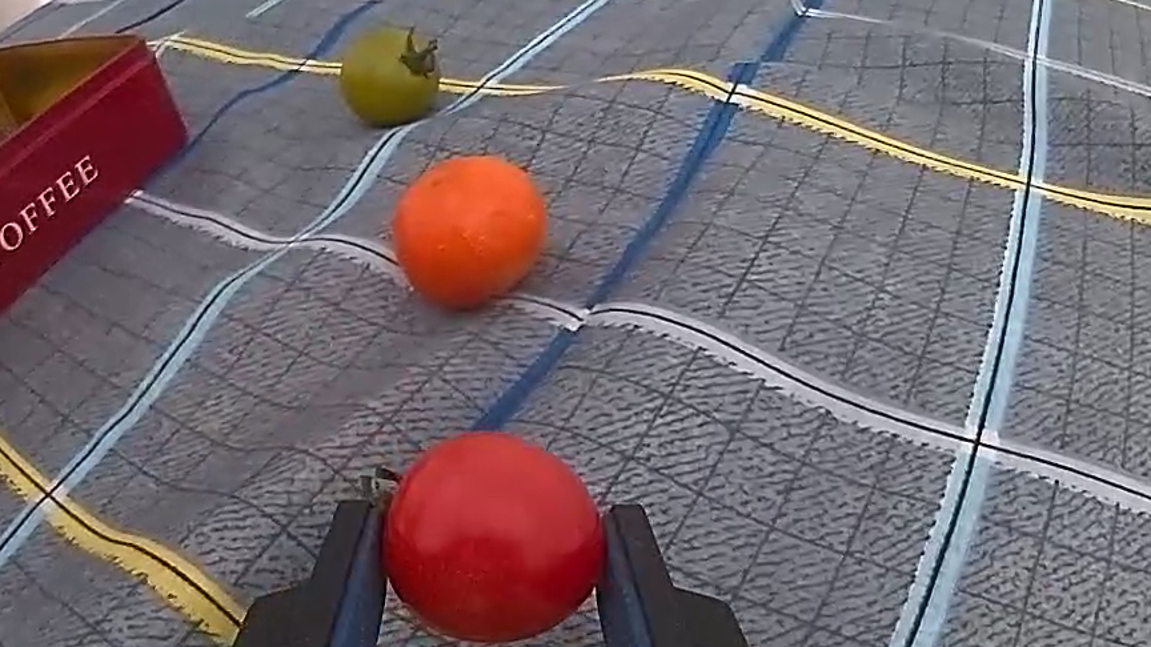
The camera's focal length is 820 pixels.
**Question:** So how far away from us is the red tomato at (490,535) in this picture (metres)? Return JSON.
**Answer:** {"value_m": 0.104}

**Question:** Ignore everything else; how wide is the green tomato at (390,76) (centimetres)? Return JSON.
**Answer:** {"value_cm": 3.9}

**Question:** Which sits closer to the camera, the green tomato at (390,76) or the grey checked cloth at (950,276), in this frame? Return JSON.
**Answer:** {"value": "grey checked cloth"}

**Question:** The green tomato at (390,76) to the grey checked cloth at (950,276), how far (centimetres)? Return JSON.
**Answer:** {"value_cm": 19.9}

